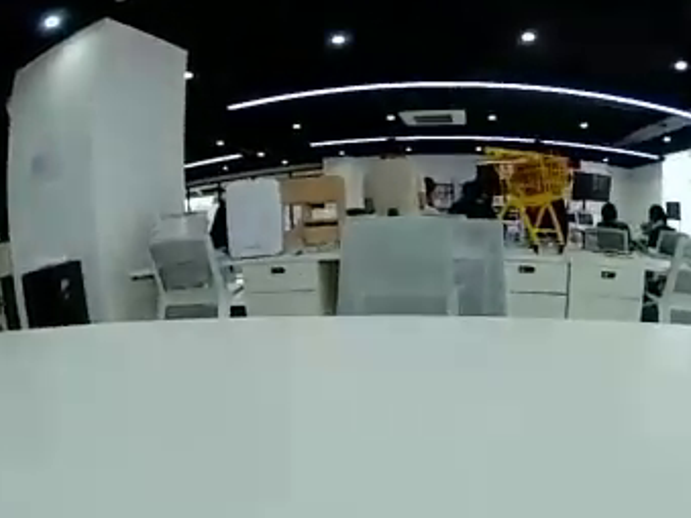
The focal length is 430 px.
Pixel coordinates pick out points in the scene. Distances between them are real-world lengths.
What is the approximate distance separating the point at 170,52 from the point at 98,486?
3443mm

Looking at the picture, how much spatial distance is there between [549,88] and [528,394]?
15.789 ft

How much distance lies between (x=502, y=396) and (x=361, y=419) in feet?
0.42

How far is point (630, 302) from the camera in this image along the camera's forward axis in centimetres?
172.1

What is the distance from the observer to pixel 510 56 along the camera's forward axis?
3.97m

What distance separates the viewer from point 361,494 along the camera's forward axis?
22.3 centimetres

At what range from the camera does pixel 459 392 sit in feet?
1.20

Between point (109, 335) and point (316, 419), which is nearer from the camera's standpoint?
point (316, 419)

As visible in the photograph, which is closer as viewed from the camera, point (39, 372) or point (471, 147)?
point (39, 372)

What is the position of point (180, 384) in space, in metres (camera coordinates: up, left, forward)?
(-0.128, 0.184, 0.435)

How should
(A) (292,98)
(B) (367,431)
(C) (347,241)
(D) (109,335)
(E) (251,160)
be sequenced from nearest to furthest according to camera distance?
(B) (367,431) → (D) (109,335) → (C) (347,241) → (A) (292,98) → (E) (251,160)

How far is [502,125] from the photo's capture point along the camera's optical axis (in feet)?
17.34

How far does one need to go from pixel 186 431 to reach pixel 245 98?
5.47m

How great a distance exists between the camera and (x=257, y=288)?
2.11 metres

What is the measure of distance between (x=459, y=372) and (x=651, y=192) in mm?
6166

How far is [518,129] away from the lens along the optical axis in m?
5.26

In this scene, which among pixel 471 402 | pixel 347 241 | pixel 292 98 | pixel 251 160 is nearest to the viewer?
pixel 471 402

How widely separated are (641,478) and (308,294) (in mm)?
1938

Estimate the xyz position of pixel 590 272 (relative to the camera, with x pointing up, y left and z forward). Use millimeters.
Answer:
(-12, -1111, 1761)

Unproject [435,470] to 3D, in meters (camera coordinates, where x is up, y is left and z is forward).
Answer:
(-0.132, -0.056, 0.244)

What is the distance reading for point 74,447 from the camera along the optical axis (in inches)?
11.46

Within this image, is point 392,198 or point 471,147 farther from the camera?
point 471,147

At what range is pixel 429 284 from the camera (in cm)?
113.0
